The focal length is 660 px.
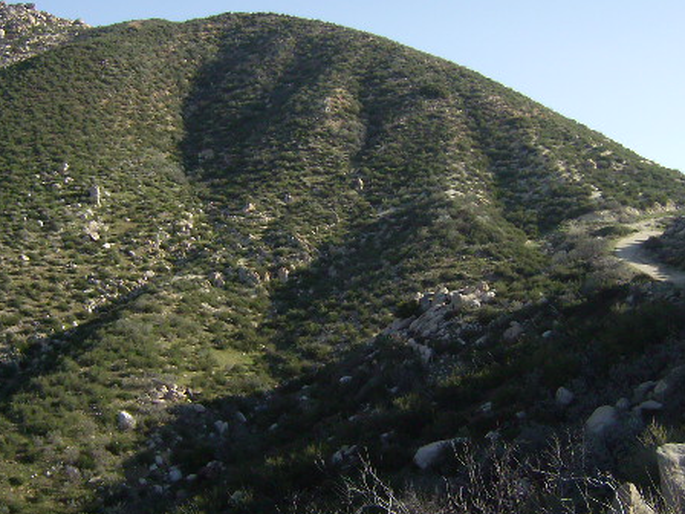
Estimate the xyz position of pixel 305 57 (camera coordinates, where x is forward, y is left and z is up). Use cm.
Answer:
(4449, 256, 1369)

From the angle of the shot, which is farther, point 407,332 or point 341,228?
point 341,228

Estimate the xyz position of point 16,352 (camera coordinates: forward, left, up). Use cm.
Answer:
(1605, 788, -230)

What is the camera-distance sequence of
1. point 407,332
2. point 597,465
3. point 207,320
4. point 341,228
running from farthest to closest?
1. point 341,228
2. point 207,320
3. point 407,332
4. point 597,465

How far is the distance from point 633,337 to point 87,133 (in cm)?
2614

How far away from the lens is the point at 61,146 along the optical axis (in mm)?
27892

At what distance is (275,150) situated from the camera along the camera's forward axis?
3184cm

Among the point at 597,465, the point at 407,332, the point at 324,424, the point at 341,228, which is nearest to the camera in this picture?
the point at 597,465

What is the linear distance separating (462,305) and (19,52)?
4464 centimetres

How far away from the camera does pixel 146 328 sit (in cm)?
1749

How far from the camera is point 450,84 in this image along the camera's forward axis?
1599 inches

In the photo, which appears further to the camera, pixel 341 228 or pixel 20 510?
pixel 341 228

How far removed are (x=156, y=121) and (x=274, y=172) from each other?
8692mm

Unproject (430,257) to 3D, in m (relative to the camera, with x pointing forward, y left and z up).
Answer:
(21.54, -2.89, -0.02)

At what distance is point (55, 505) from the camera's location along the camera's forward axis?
11.3m

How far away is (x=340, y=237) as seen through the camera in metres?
25.3

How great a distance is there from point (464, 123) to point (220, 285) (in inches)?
757

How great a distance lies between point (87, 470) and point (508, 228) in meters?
17.3

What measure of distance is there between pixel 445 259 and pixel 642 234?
707 centimetres

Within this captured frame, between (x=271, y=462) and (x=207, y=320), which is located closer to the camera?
(x=271, y=462)

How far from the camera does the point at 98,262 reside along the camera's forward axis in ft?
68.8

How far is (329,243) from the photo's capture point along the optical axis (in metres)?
24.8

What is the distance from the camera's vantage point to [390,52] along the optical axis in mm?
45158
